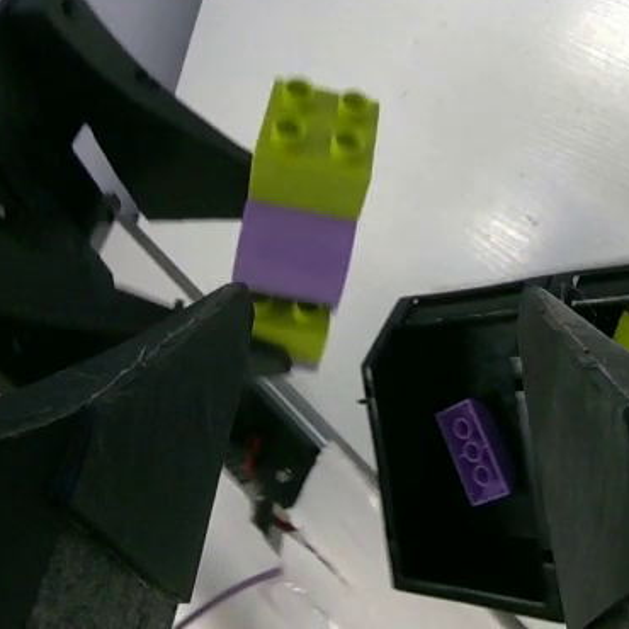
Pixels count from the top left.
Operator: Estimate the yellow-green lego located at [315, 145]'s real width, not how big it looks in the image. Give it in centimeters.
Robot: Approx. 3.1 centimeters.
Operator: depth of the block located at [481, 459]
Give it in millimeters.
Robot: Approx. 438 millimeters.
